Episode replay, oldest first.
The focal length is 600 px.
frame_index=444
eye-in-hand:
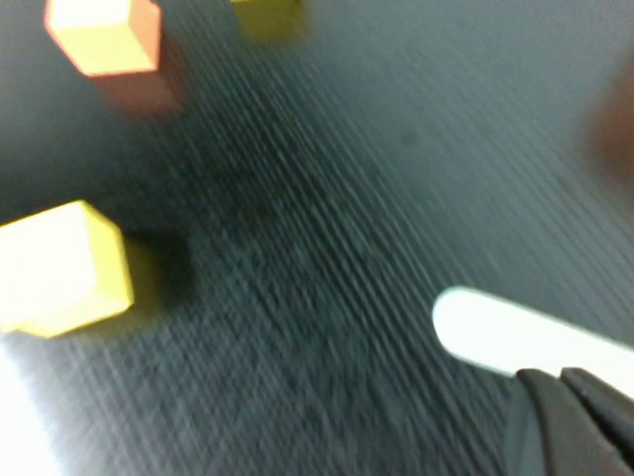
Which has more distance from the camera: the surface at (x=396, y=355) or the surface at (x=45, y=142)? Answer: Ranking the surface at (x=45, y=142) and the surface at (x=396, y=355) by depth, the farther comes out as the surface at (x=45, y=142).
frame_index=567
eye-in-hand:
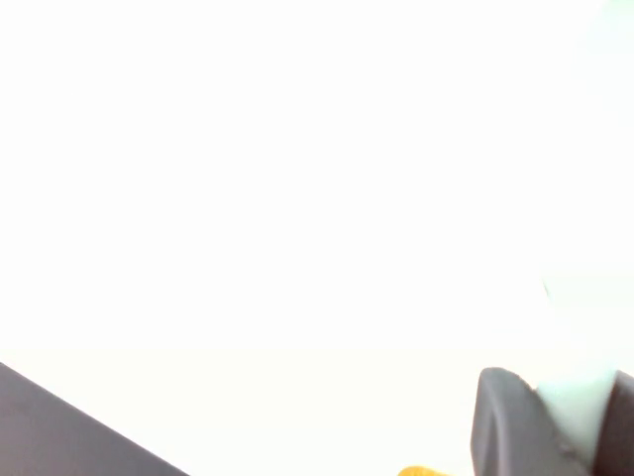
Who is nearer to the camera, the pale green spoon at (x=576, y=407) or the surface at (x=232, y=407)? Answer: Between the pale green spoon at (x=576, y=407) and the surface at (x=232, y=407), the lens is nearest to the pale green spoon at (x=576, y=407).
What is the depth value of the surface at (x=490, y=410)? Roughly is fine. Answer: Along the camera's viewing axis, the surface at (x=490, y=410) is 99 mm out.
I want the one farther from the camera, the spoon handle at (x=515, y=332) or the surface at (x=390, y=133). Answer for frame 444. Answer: Comparing the spoon handle at (x=515, y=332) with the surface at (x=390, y=133), the object at greater depth is the surface at (x=390, y=133).
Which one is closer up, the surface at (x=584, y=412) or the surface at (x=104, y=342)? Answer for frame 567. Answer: From the camera's viewpoint, the closer of the surface at (x=584, y=412) and the surface at (x=104, y=342) is the surface at (x=584, y=412).
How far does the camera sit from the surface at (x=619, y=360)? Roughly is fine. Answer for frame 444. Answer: The camera depth at the surface at (x=619, y=360) is 217 mm.
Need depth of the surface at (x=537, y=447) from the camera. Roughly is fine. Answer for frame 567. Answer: Seen from the camera, the surface at (x=537, y=447) lies at a depth of 88 mm.
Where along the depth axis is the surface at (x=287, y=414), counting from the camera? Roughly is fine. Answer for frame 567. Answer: Measured from the camera, the surface at (x=287, y=414) is 393 mm away.
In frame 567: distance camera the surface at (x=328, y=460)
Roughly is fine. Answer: The image puts the surface at (x=328, y=460) at a depth of 387 mm.
